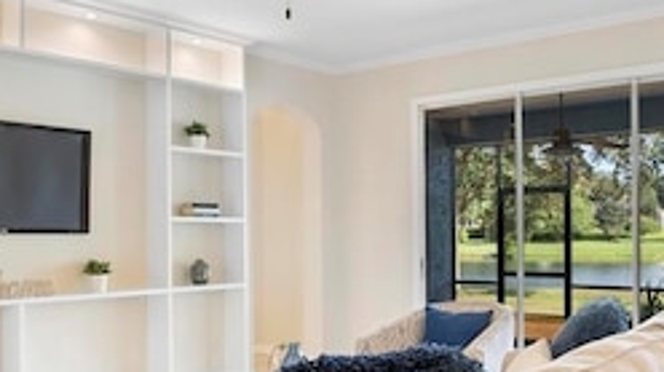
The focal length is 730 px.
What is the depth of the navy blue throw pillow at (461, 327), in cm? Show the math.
Edges: (423, 318), (491, 323)
Actual size ≈ 37.4 cm
Apparent size = √((491 - 423)² + (323 - 318)²) = 68 px
Depth = focal length · actual size / apparent size = 730 · 37.4 / 68 = 401.5 cm
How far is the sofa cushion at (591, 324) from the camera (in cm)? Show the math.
Edges: (549, 341), (629, 310)
Actual size ≈ 36.0 cm
Apparent size = √((629 - 549)² + (341 - 310)²) = 86 px
Depth = focal length · actual size / apparent size = 730 · 36.0 / 86 = 305.6 cm
